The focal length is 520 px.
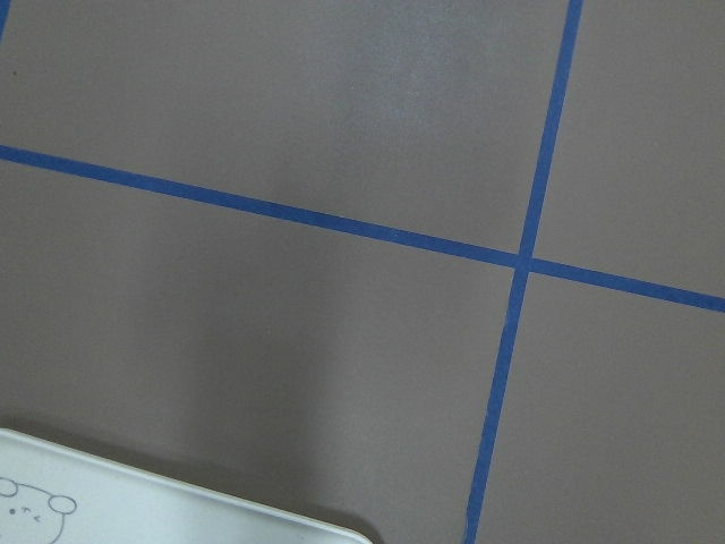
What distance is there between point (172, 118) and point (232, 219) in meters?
0.083

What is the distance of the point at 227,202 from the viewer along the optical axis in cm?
36.7

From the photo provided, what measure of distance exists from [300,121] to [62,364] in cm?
23.7

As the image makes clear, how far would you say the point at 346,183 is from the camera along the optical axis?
0.369m

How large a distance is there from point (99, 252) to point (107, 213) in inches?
1.08

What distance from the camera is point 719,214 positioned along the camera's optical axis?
0.373m

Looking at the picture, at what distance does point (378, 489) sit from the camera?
14.27 inches

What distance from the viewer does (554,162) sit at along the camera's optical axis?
14.66 inches

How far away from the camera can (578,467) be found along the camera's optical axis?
0.365 metres

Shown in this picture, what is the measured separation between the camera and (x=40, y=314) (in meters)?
0.363

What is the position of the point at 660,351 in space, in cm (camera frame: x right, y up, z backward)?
(21.1, -5.8, -36.9)

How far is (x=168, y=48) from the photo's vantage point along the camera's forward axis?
37.1cm

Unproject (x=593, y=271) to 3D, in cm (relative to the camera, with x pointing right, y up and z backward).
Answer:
(16.3, -0.1, -37.0)

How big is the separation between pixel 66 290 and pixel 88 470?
12.5cm

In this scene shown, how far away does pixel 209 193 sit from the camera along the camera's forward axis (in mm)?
367

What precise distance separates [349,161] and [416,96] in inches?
2.62

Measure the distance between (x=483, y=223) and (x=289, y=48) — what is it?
18.6cm

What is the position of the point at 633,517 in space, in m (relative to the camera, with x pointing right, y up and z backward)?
(0.190, -0.173, -0.365)
